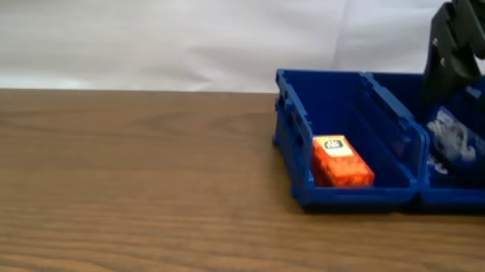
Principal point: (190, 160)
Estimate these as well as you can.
Can you work out the 3D position of the orange candy relative to the camera? Please use x forward, y left, z up and give the numbers in metres. Answer: (0.371, -0.131, -0.006)
